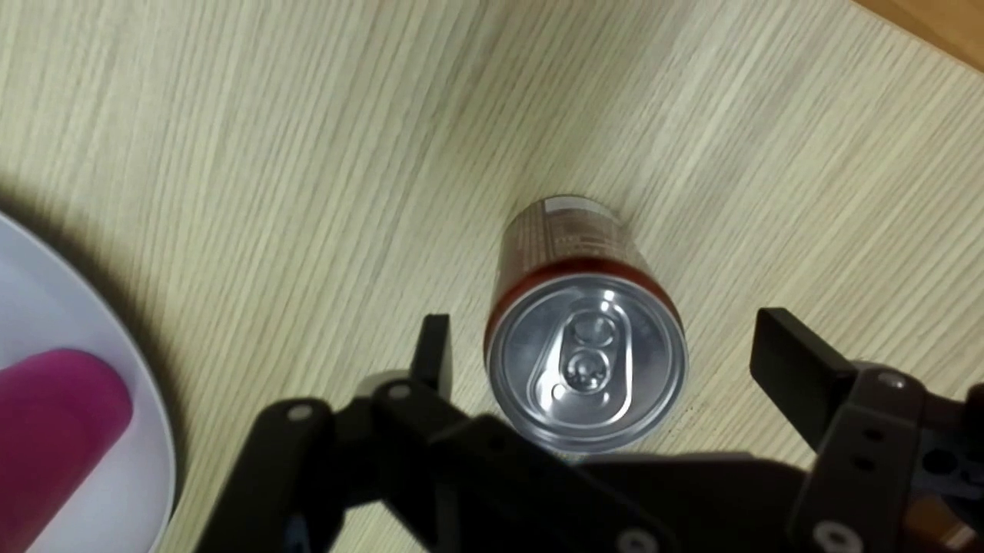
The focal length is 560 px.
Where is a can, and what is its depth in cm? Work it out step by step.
Pixel: (586, 342)
Edge pixels: (490, 379), (654, 278)
Span in pixels = √((654 − 490)² + (379 − 278)²) = 193 px
Actual span ≈ 5.2 cm
Distance = focal length × actual span ÷ span in pixels = 560 × 5.2 ÷ 193 = 15.1 cm
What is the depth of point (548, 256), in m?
0.159
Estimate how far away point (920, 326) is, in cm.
24.9
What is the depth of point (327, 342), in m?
0.270
